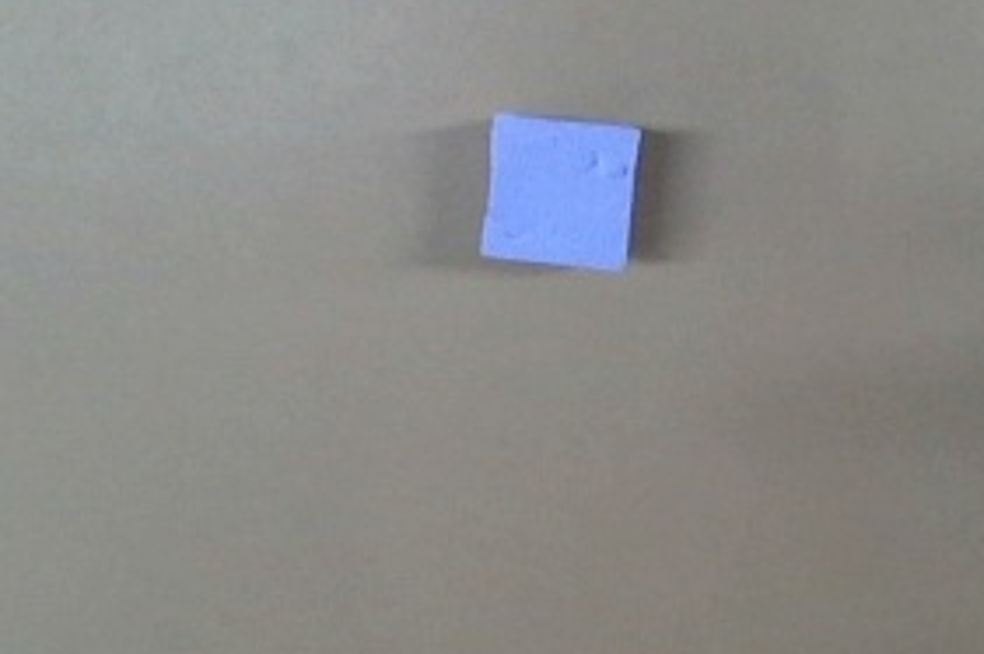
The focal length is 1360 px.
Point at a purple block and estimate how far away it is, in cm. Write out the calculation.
Position in the image: (565, 176)
Endpoints: (552, 265), (567, 119)
Span in the image = sqrt((567 - 552)^2 + (265 - 119)^2) = 147 px
Real span: about 6.1 cm
Depth = focal length * real span / span in the image = 1360 * 6.1 / 147 = 56.4 cm
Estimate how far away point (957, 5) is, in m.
0.605
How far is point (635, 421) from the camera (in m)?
0.633
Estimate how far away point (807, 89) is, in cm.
61.2
